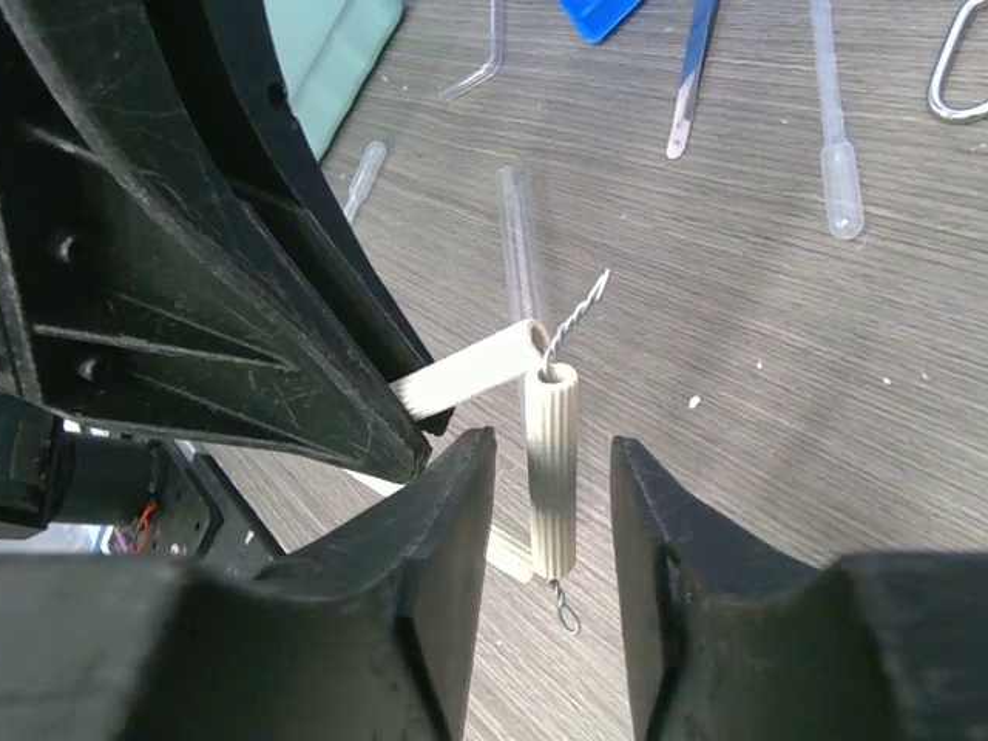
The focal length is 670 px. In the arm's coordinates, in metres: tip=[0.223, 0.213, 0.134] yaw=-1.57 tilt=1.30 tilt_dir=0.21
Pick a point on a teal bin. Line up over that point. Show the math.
Teal bin: at (332, 34)
Going straight down, the gripper lands at: (547, 448)
Error right in the picture ≈ -0.224 m
Error up in the picture ≈ 0.314 m
Picture right, in the arm's axes = (cos(yaw), sin(yaw)) = (cos(-1.57), sin(-1.57)) = (0.001, -1.000)
Picture up, in the arm's axes = (-sin(yaw), cos(yaw)) = (1.000, 0.001)
Move = error right × picture right + error up × picture up = -0.224 × (0.001, -1.000) + 0.314 × (1.000, 0.001) = (0.314, 0.224) m
Target = tip + move = (0.223, 0.213) + (0.314, 0.224) = (0.537, 0.437) m
Distance to move = √(0.314² + 0.224²) = 0.386 m
Lined up already (within 0.02 m)? 0.386 ≥ 0.02, so no
